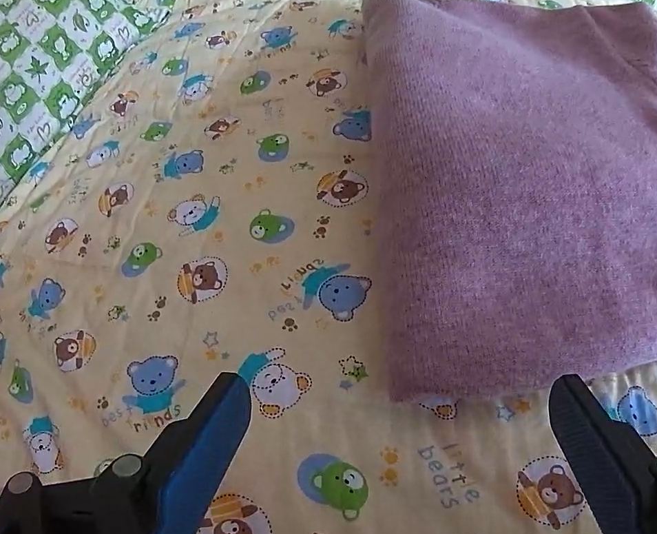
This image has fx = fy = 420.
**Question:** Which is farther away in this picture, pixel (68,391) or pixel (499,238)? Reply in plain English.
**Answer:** Looks like pixel (68,391).

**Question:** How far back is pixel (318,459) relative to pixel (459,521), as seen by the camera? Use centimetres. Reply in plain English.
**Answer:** Close to 2.6 centimetres.

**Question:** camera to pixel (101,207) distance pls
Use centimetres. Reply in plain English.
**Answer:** Roughly 28.1 centimetres from the viewpoint.

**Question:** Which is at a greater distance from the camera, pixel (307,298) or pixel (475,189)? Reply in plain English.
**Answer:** It would be pixel (307,298).

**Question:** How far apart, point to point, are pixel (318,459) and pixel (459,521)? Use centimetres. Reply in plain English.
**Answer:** It's about 6.3 centimetres.

